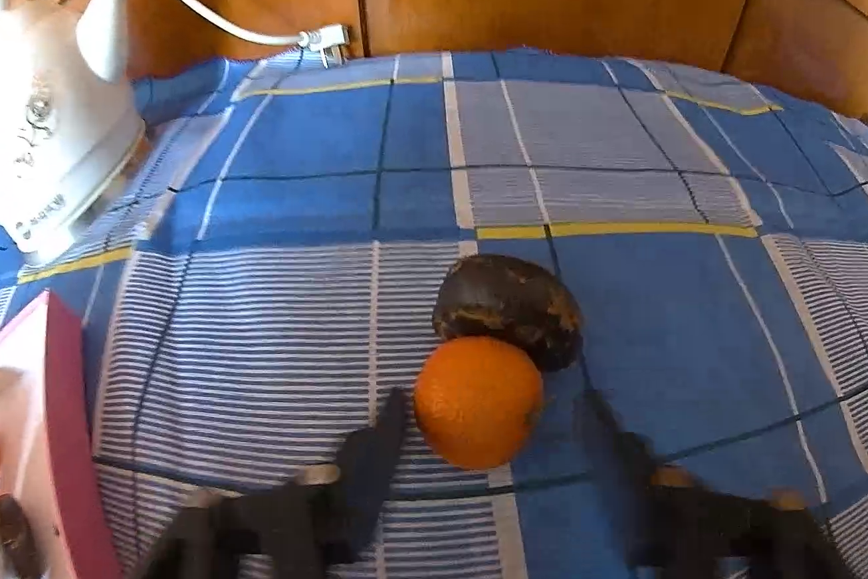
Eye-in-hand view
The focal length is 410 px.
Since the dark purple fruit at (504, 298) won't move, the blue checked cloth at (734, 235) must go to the left in the image to meet it.
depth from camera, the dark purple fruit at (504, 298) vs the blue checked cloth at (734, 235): closer
